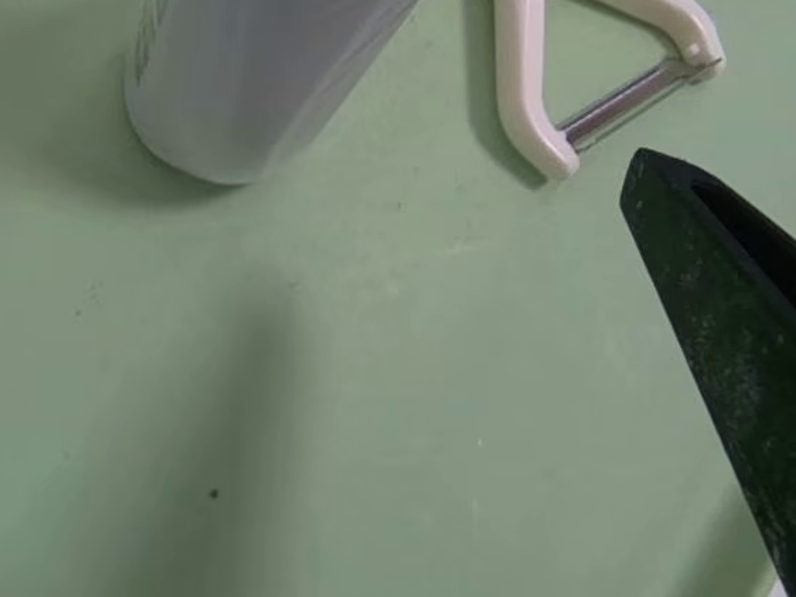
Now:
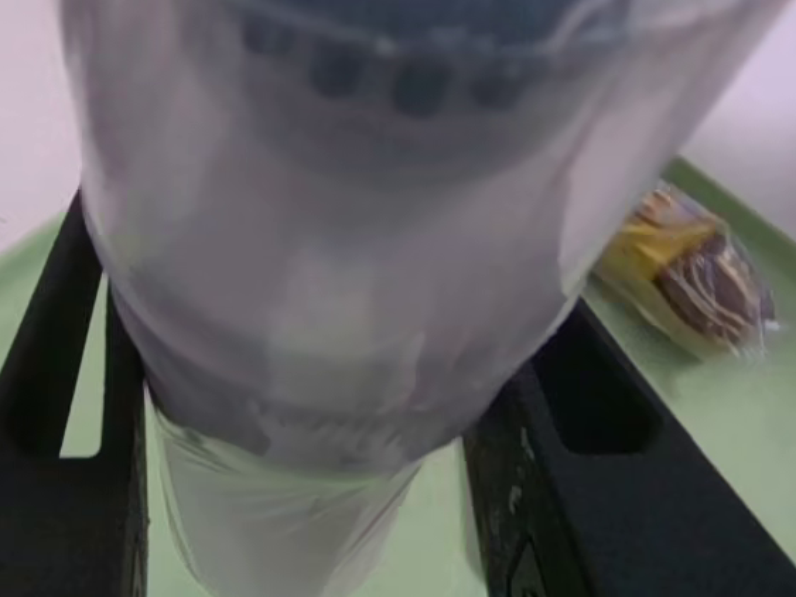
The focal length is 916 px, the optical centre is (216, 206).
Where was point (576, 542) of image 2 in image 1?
on the gripper
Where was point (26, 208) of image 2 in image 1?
out of view
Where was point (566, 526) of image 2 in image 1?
on the gripper
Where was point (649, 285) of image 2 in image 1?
out of view
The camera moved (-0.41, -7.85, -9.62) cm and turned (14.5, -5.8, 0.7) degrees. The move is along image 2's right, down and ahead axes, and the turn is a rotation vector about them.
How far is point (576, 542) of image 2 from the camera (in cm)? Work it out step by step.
Match in image 1: it moves with the camera, so can't triangulate
Depth by eye ≈ 9.5 cm
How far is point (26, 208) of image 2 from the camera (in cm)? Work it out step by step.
Match in image 1: out of view, so can't triangulate
Depth by eye ≈ 33.3 cm
